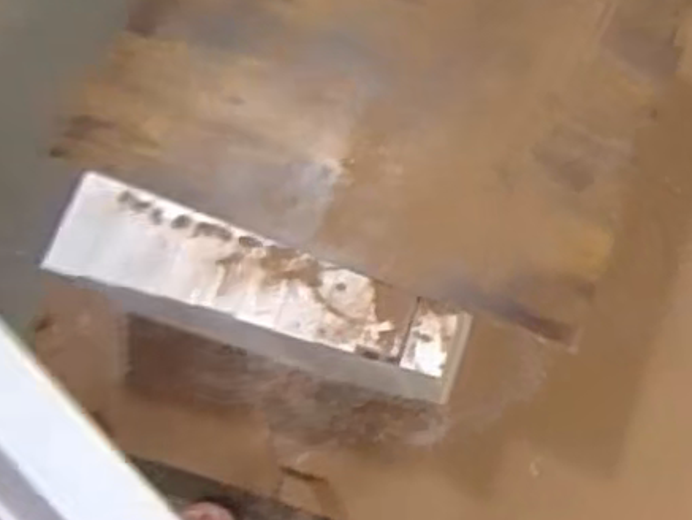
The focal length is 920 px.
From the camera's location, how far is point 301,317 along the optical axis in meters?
1.04

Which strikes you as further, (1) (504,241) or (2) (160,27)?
(2) (160,27)

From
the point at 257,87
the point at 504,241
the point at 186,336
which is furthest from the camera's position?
the point at 186,336

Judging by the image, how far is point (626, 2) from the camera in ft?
3.61

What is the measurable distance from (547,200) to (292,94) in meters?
0.34

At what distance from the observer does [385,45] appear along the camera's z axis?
1.13 meters

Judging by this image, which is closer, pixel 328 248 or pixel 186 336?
pixel 328 248

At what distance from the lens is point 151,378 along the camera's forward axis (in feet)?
4.34

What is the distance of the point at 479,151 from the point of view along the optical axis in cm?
106.0

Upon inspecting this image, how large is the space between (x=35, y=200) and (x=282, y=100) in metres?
0.59

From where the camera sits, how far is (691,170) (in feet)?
3.83

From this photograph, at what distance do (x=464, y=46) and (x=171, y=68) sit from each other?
36.0 centimetres

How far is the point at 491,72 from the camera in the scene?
1.10 m

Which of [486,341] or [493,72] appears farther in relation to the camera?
[486,341]

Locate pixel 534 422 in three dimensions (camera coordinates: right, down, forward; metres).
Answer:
(0.246, 0.211, 1.183)

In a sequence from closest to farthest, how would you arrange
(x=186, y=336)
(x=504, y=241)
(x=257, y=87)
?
(x=504, y=241) → (x=257, y=87) → (x=186, y=336)

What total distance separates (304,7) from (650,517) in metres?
0.77

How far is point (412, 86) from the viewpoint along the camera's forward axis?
1110mm

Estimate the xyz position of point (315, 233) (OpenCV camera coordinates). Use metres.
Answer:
(-0.031, -0.030, 1.053)

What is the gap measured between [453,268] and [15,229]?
2.665 feet

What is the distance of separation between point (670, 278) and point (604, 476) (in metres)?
0.27

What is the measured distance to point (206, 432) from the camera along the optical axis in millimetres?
1303

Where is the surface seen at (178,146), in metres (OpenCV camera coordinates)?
(-0.196, -0.137, 1.132)
